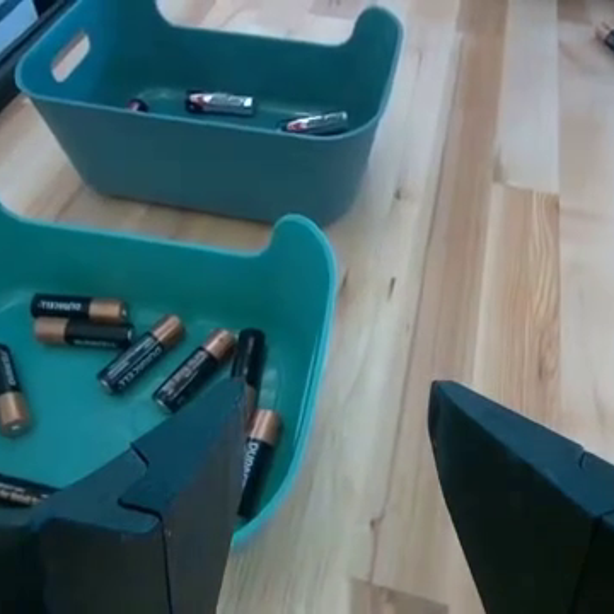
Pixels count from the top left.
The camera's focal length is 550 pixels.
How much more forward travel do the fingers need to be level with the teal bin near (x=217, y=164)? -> 21.3 centimetres
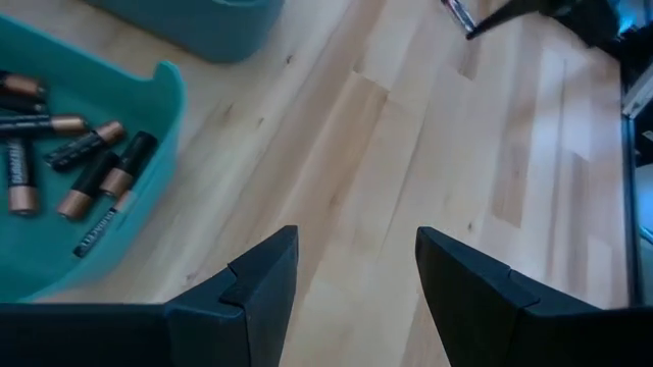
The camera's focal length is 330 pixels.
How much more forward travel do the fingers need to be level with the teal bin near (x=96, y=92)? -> 13.7 centimetres
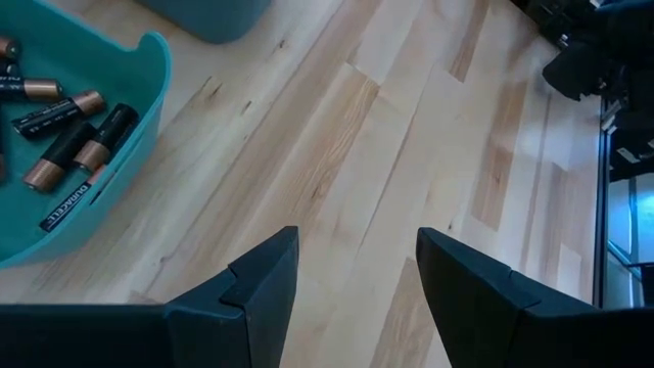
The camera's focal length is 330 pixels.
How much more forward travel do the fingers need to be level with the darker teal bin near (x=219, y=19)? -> 17.1 centimetres
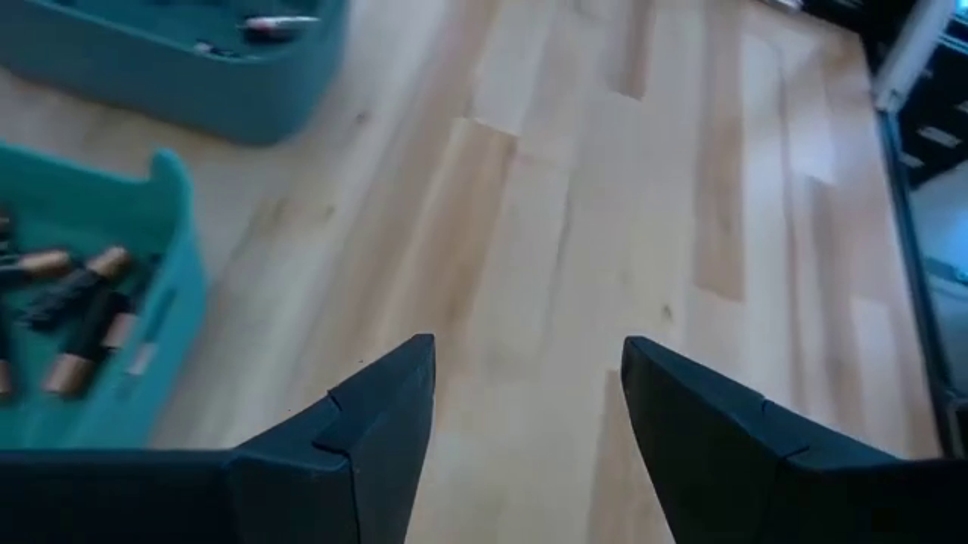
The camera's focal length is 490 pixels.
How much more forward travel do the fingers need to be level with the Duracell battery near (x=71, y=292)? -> 10.9 centimetres
